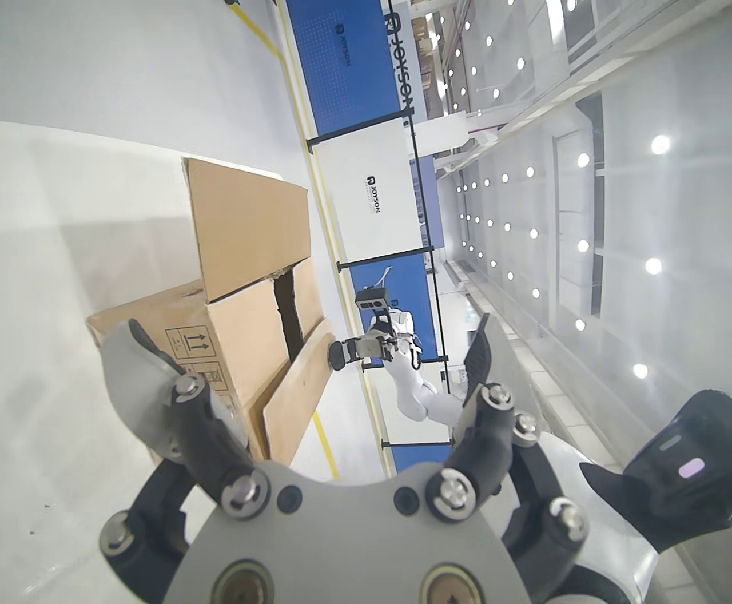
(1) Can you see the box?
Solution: yep
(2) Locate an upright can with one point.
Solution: The camera can't see the upright can from here.
